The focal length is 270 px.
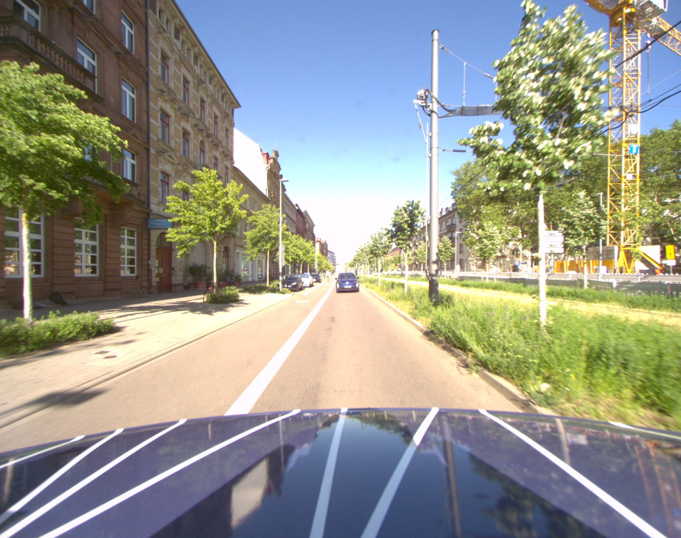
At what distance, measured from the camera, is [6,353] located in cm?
510

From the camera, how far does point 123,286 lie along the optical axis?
14.3 metres

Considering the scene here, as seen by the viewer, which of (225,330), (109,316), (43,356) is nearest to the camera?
(43,356)

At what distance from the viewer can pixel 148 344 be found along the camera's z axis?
637cm

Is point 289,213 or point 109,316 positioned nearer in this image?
point 109,316

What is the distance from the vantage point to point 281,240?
20113mm

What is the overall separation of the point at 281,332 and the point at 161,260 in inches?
554

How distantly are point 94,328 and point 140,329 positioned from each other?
1.13m

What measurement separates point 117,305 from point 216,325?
21.9 ft

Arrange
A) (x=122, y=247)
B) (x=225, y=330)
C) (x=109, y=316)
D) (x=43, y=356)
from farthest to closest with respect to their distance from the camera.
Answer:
(x=122, y=247) → (x=109, y=316) → (x=225, y=330) → (x=43, y=356)

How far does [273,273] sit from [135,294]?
29563 millimetres

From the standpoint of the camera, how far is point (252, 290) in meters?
19.8

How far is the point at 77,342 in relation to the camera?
6093mm

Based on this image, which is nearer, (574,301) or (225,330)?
(225,330)

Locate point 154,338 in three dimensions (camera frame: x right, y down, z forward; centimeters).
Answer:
(-477, 178, 696)

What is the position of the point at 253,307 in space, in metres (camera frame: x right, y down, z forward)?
(-4.24, 1.87, 13.19)

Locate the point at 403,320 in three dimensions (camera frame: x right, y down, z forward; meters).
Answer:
(2.04, 1.67, 8.63)

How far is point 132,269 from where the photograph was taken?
50.5ft

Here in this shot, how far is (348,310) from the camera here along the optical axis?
38.7ft

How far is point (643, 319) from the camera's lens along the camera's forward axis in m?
8.92

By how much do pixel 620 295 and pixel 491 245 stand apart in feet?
40.4

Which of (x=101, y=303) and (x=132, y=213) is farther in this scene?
(x=132, y=213)

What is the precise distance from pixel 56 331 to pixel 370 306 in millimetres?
10306
